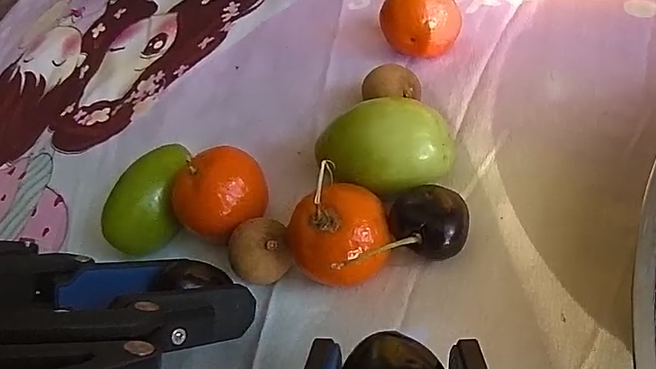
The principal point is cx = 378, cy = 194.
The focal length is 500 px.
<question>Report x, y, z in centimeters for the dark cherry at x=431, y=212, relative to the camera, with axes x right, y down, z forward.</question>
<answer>(1.4, -0.4, 17.0)</answer>
